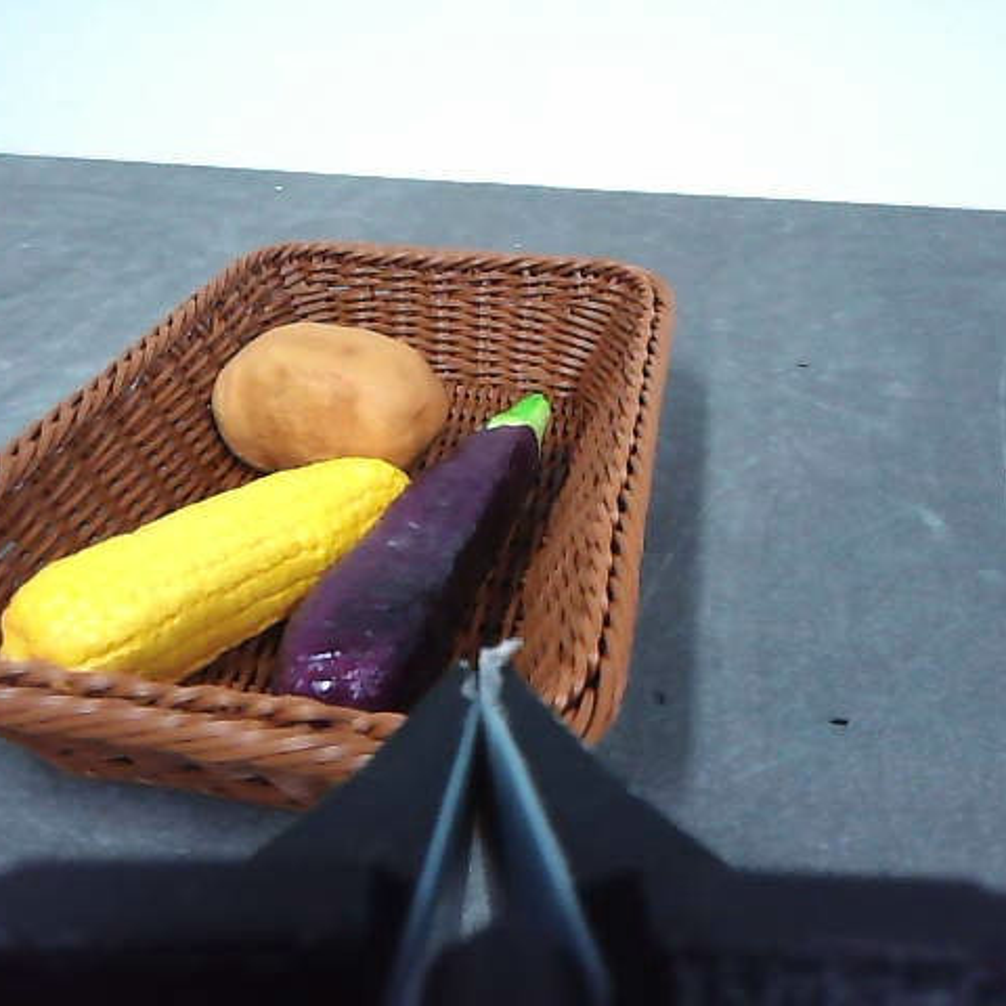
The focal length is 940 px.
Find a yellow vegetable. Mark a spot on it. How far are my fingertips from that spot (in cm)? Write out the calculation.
Where the fingertips would meet: at (500, 726), depth ~ 12.3 cm
Yellow vegetable: at (156, 598), depth ~ 24.9 cm
Forward = object depth - fingertip depth = 24.9 - 12.3 = 12.6 cm
Right of the fingertips ~ -8.9 cm
Down from the fingertips ~ -0.4 cm
Distance = sqrt(forward**2 + right**2 + down**2) = sqrt(12.6**2 + (-8.9)**2 + (-0.4)**2) = 15.4 cm
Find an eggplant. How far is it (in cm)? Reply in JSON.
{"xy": [365, 640], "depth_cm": 23.3}
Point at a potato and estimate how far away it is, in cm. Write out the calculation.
Position in the image: (311, 392)
Edge pixels: (212, 397), (445, 393)
Size in pixels = sqrt((445 - 212)**2 + (397 - 393)**2) = 233 px
Real size ~ 8.6 cm
Depth = focal length * real size / size in pixels = 940 * 8.6 / 233 = 34.7 cm
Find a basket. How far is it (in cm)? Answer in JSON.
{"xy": [506, 325], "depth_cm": 42.4}
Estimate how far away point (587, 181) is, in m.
0.712
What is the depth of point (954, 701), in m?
0.289
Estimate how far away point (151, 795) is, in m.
0.258
